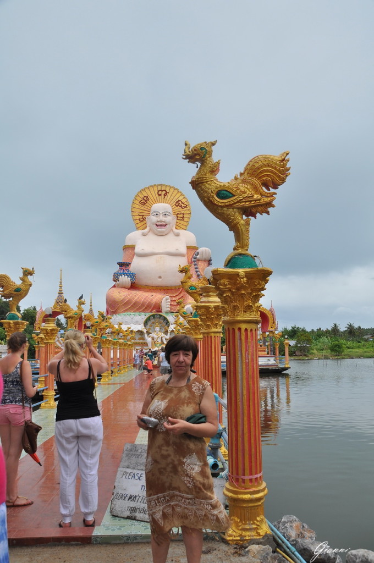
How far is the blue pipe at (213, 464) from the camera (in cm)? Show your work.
Edges: (209, 455), (215, 472)
Physical size ~ 20.3 cm
Apparent size = sqrt((215 - 209)**2 + (472 - 455)**2) = 18 px
Focal length ~ 430 px
Distance from the camera = focal length * physical size / apparent size = 430 * 20.3 / 18 = 484.9 cm
